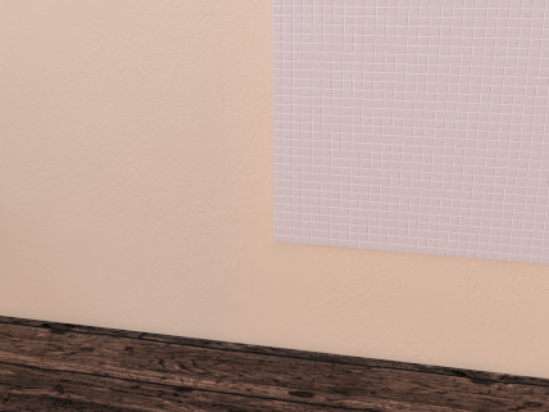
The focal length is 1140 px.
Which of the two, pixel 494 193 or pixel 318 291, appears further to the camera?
pixel 318 291

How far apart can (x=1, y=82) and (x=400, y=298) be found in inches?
39.6

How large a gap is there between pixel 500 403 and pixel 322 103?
0.71 meters

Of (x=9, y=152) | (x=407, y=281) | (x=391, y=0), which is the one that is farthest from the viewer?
(x=9, y=152)

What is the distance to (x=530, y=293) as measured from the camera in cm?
238

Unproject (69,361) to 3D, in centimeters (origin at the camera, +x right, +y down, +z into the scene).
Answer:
(-46, 35, 252)

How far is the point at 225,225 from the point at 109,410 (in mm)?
492

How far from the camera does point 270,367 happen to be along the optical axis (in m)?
2.49

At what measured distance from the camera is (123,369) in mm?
2485

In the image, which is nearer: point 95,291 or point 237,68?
point 237,68

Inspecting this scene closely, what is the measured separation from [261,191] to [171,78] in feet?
1.00

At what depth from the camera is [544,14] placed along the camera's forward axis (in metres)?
2.19

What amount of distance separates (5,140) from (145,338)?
1.83 ft

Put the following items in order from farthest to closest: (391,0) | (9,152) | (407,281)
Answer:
(9,152)
(407,281)
(391,0)

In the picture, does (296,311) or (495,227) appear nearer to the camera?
(495,227)

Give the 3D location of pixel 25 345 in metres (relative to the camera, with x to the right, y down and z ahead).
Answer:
(-0.58, 0.32, 2.61)

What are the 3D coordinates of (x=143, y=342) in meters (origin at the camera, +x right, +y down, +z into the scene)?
(-0.31, 0.32, 2.63)

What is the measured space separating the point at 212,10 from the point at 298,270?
1.91 ft

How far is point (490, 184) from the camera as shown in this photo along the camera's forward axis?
7.61 feet

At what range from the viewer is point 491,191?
232 cm

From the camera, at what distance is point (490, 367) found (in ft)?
8.09

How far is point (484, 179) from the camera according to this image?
91.2 inches

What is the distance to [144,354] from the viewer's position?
8.39 feet
